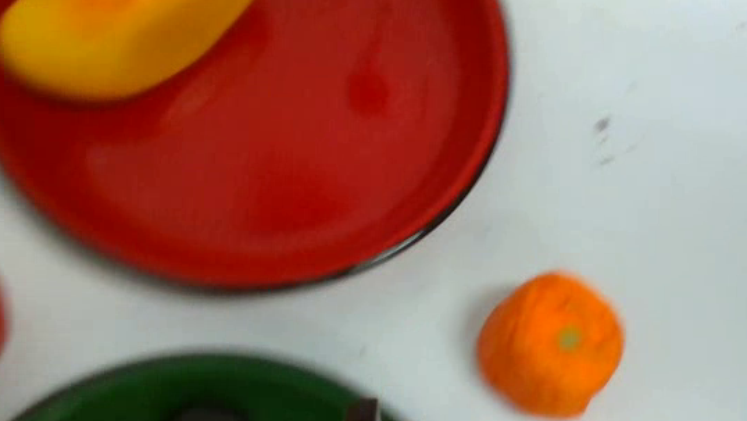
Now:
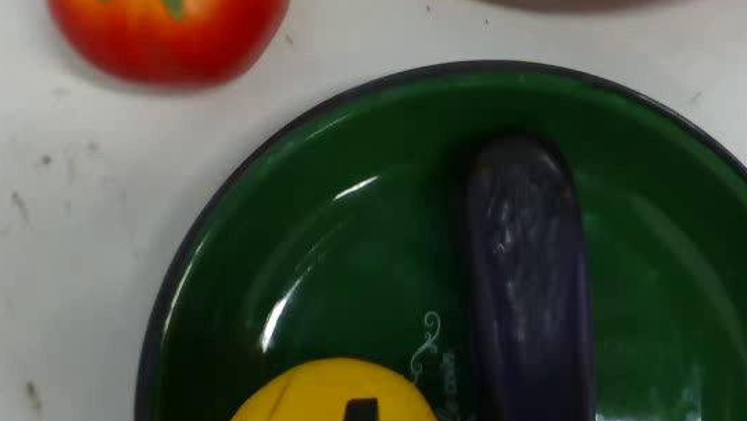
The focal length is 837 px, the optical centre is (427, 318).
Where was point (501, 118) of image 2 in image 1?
[192, 392]
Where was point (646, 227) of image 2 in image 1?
out of view
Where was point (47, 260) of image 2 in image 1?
out of view
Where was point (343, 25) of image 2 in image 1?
[69, 329]
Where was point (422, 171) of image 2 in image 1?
out of view
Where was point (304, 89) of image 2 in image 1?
[38, 384]
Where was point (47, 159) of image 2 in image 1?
out of view
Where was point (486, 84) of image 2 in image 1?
[171, 369]
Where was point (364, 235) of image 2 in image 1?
out of view
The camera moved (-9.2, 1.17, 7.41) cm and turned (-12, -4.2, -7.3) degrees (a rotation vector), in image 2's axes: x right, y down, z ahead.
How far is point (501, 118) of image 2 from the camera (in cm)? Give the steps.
Same point in image 1: (192, 392)
Lens distortion: small
With the camera's turn undone = (192, 392) rotated by (12, 4.2, 7.3) degrees = (259, 190)
Parallax in x = 259 - 501 = -242 px
Pixels from centre = 259 - 427 = -168 px
Depth = (focal length × move right - pixels from centre × move ahead) / parallax = (837 × (-9.2) - (-168) × 7.41) / (-242) = (-7700.4 - (-1244.88)) / (-242) = -6455.52 / (-242) = 26.7 cm
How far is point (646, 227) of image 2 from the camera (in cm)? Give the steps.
Same point in image 1: out of view, so can't triangulate
Depth by eye ≈ 28.6 cm
